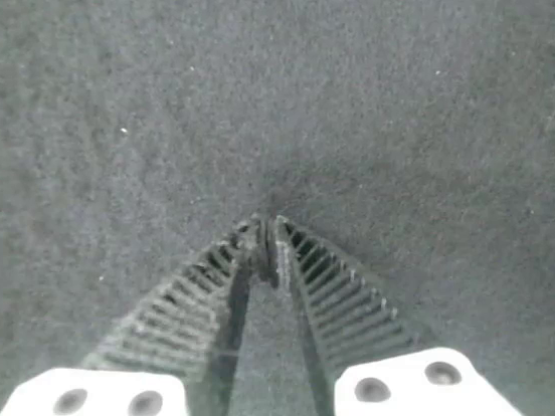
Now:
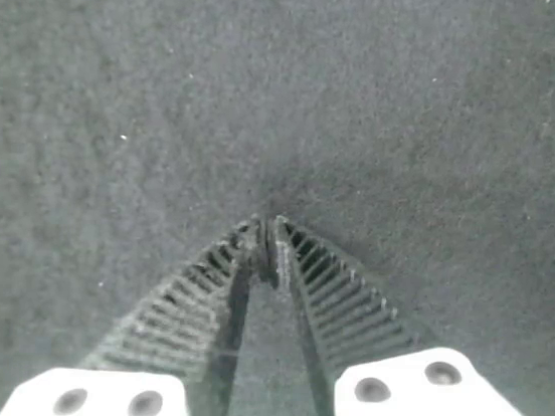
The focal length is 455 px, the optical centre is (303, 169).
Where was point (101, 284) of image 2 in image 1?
[101, 278]
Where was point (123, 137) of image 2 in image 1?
[123, 130]
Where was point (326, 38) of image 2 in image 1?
[328, 30]
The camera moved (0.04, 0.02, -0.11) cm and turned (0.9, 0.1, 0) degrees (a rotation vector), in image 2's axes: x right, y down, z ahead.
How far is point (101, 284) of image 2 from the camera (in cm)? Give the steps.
Same point in image 1: (101, 278)
Lens distortion: small
Corrected for the turn = (101, 278) rotated by (-0.9, -0.1, 0) degrees = (99, 286)
Parallax in x = 99 - 101 = -2 px, too small to triangulate
Depth ≈ 15.6 cm
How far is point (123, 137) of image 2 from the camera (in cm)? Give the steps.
Same point in image 1: (123, 130)
Lens distortion: small
Corrected for the turn = (123, 130) rotated by (-0.9, -0.1, 0) degrees = (122, 137)
Parallax in x = 122 - 123 = -1 px, too small to triangulate
Depth ≈ 14.7 cm
